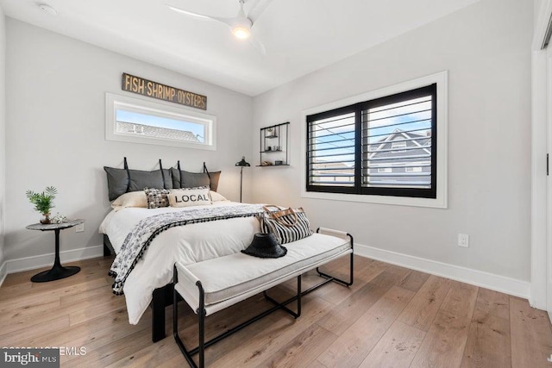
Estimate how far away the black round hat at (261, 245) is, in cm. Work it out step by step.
Opposite edges: (241, 251), (287, 252)
True size ~ 35.0 cm
Apparent size = sqrt((287 - 241)**2 + (252 - 251)**2) = 46 px
Focal length ~ 230 px
Distance = focal length * true size / apparent size = 230 * 35.0 / 46 = 175.0 cm
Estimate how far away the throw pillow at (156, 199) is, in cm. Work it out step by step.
Opposite edges: (144, 191), (169, 191)
True size ~ 31.0 cm
Apparent size = 169 - 144 = 25 px
Distance = focal length * true size / apparent size = 230 * 31.0 / 25 = 285.2 cm
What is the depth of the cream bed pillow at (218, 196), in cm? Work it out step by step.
Opposite edges: (210, 194), (228, 200)
True size ~ 28.5 cm
Apparent size = sqrt((228 - 210)**2 + (200 - 194)**2) = 19 px
Distance = focal length * true size / apparent size = 230 * 28.5 / 19 = 345.0 cm
